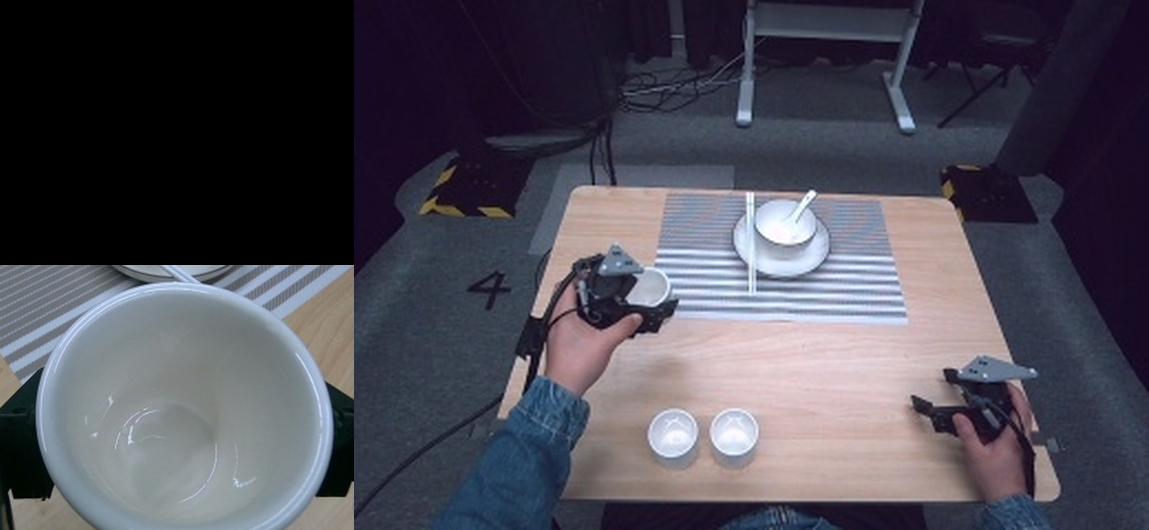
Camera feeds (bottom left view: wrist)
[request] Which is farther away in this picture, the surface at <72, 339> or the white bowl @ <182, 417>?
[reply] the white bowl @ <182, 417>
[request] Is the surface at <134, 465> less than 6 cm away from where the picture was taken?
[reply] no
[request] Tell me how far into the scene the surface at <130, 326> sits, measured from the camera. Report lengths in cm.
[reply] around 9 cm
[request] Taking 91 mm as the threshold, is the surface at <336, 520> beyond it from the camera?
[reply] yes
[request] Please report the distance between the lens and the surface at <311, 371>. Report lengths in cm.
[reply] around 8 cm
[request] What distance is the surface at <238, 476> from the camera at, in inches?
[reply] around 4 in
